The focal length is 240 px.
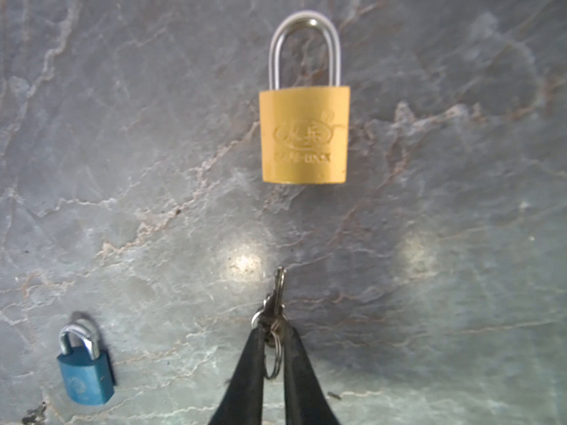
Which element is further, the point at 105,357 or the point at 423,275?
the point at 105,357

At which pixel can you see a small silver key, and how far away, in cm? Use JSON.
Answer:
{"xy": [277, 290], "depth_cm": 9.3}

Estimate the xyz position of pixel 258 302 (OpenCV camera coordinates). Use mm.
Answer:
(-10, 34, 97)

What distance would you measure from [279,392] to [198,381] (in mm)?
74

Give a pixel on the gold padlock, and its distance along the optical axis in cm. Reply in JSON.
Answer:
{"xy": [305, 136], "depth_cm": 6.6}

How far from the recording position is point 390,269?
83 millimetres

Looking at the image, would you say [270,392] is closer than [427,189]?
No

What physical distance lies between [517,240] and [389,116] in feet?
0.166

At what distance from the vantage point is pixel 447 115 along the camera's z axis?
67 millimetres

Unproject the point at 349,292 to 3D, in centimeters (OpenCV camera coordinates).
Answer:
(2.4, 2.7, 8.8)

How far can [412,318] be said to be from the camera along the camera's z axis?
0.283 ft

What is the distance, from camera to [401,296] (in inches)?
3.34

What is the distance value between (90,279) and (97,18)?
10.4cm

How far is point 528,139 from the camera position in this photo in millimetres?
66

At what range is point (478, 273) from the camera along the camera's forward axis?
0.256 ft

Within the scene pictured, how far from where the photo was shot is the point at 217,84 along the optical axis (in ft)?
0.250

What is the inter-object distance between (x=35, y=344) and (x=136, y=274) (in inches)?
3.83

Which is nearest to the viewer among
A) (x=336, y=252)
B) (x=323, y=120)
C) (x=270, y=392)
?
(x=323, y=120)

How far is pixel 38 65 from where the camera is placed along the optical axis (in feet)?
0.283
